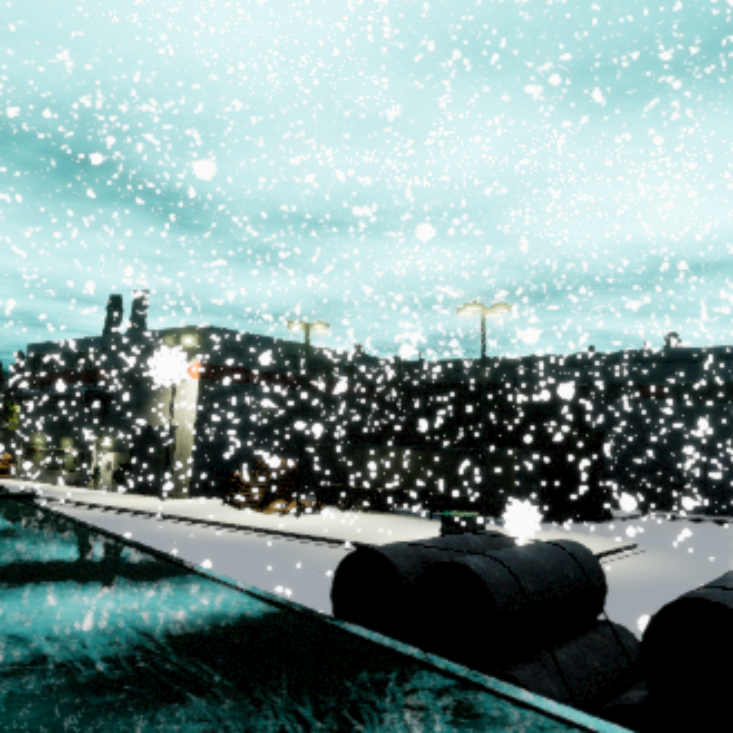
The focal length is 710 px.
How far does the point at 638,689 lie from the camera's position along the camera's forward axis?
549cm

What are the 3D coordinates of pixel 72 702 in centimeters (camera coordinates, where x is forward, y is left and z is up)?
(132, 50, -57)

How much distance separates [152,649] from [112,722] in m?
0.42

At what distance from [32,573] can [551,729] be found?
1826 mm

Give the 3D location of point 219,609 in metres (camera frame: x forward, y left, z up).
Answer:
(2.03, 0.39, -0.64)

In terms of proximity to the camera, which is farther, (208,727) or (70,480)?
(70,480)

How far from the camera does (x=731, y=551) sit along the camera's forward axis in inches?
1268

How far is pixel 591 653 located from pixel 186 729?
613 centimetres

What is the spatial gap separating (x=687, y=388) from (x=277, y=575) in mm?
35936

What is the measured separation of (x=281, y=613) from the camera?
79.0 inches

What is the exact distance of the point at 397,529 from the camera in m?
33.8

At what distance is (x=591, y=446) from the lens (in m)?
41.6

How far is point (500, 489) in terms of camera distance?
1560 inches

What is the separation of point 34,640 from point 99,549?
1.35m

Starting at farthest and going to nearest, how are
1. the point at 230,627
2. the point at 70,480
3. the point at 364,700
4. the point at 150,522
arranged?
the point at 70,480
the point at 150,522
the point at 230,627
the point at 364,700

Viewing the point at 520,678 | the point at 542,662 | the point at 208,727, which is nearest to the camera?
the point at 208,727

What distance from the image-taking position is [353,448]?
46.4 metres

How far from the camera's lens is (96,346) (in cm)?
5410

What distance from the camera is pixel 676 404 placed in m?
48.9

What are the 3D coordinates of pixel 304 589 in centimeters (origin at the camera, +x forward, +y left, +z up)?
(2097, 171, -610)

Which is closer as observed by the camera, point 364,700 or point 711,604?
point 364,700

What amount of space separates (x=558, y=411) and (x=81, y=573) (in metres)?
44.8

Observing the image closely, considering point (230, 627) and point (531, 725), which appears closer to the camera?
point (531, 725)
